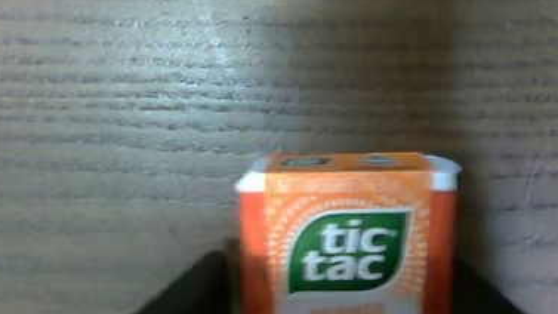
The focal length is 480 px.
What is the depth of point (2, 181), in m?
0.094
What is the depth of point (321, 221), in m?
0.076
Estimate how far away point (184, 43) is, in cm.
9.2
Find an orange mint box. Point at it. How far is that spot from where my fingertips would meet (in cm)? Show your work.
Where the fingertips would meet: at (325, 287), depth: about 9.6 cm
Orange mint box: at (345, 214), depth: about 7.6 cm
Ahead = object depth - fingertip depth = 7.6 - 9.6 = -2.0 cm
Right of the fingertips: about 0.3 cm
Down from the fingertips: about -1.9 cm
Distance = sqrt(ahead^2 + right^2 + down^2) = sqrt((-2.0)^2 + 0.3^2 + (-1.9)^2) = 2.8 cm
